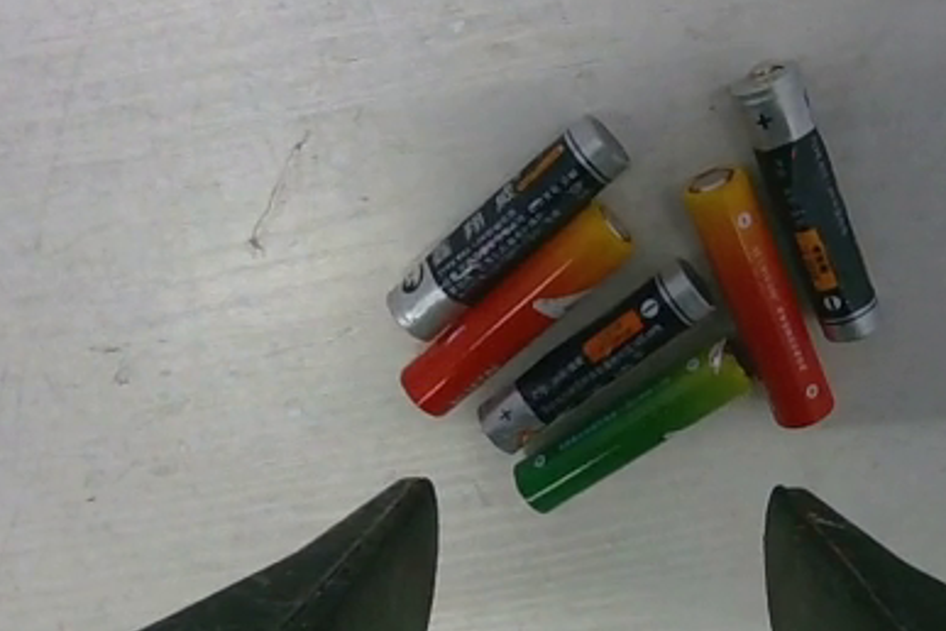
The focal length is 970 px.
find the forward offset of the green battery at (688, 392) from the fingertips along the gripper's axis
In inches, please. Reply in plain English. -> The gripper's remaining advance to be level with the green battery at (688, 392) is 0.5 in.
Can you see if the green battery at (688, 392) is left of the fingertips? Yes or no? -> no
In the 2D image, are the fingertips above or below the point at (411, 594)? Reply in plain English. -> The fingertips appear above the point at (411, 594) in the 2D image.
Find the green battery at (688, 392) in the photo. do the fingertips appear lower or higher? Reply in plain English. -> The fingertips are lower in the photo.
